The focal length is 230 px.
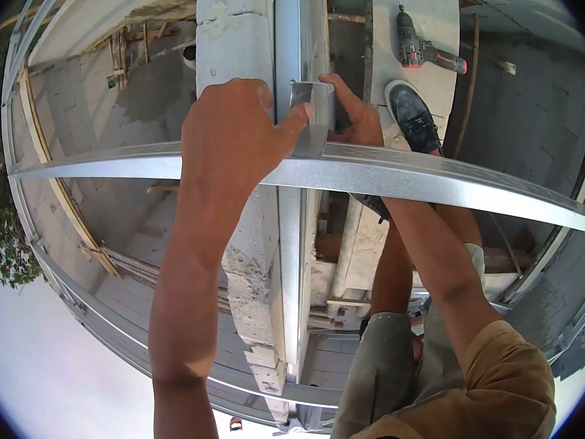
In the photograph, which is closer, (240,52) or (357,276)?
(240,52)

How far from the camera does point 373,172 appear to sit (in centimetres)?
20.9

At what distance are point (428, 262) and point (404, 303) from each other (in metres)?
0.251

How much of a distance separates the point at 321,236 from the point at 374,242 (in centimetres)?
49.0

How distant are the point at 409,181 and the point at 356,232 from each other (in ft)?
2.194

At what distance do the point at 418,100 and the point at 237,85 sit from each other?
518 millimetres

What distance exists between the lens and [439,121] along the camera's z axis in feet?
1.648

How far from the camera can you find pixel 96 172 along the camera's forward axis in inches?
10.59

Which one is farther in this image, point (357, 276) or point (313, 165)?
point (357, 276)

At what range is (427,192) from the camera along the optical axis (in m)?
0.204

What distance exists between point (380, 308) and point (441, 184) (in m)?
0.381

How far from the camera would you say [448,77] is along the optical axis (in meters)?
0.412

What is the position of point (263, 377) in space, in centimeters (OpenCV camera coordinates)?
(-8.3, 45.8, 52.9)

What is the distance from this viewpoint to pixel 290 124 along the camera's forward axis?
0.182 m

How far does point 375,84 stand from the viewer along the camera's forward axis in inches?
19.14

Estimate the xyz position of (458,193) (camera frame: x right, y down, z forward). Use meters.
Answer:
(0.181, -0.027, 0.194)

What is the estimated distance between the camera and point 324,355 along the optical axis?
167.5 cm

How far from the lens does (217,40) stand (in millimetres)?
183

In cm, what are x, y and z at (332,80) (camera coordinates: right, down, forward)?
(5.0, -17.3, 23.9)

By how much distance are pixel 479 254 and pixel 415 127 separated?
348 mm
